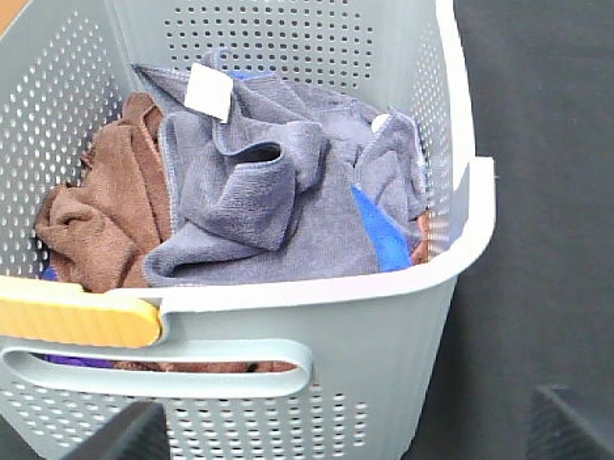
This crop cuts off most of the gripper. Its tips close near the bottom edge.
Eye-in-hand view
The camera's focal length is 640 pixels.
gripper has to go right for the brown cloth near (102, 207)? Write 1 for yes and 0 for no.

0

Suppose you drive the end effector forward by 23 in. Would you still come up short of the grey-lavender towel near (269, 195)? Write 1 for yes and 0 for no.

0

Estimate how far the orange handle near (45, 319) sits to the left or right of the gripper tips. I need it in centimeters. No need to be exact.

left: 10 cm

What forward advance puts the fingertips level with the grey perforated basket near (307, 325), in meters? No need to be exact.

about 0.11 m

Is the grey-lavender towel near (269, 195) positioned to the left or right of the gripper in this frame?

left

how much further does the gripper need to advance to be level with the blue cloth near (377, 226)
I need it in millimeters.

about 312 mm

